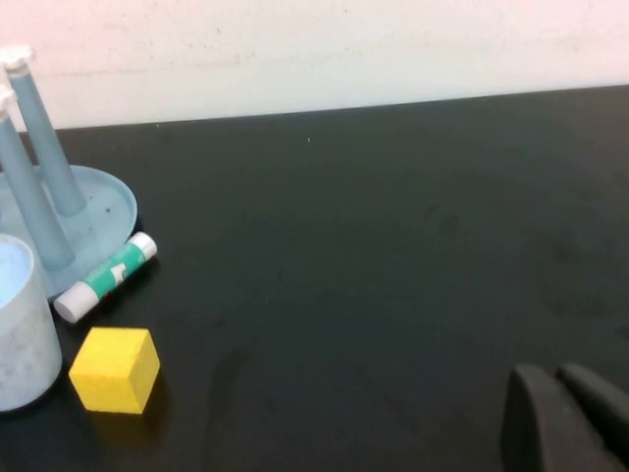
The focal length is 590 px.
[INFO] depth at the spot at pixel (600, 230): 0.387 m
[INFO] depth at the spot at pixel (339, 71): 0.504 m
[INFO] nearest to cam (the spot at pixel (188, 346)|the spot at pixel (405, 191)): The spot at pixel (188, 346)
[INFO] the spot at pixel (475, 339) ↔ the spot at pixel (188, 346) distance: 0.157 m
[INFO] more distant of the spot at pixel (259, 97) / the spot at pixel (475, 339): The spot at pixel (259, 97)
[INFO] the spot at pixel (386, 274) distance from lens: 0.364 m
